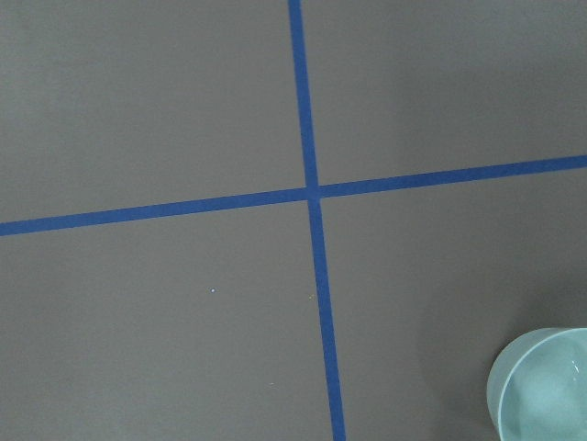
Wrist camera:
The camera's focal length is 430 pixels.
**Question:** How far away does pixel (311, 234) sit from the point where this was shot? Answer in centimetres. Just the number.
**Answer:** 33.9

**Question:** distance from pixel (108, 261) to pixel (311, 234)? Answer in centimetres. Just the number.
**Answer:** 16.4

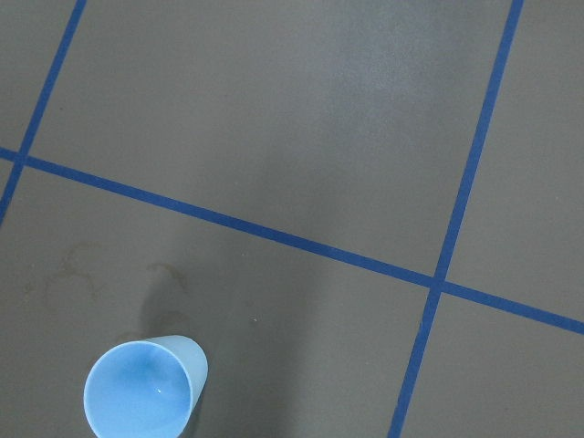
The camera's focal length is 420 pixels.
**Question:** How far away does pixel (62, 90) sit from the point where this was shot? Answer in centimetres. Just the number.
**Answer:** 40.0

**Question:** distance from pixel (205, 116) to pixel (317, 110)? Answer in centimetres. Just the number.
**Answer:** 10.3

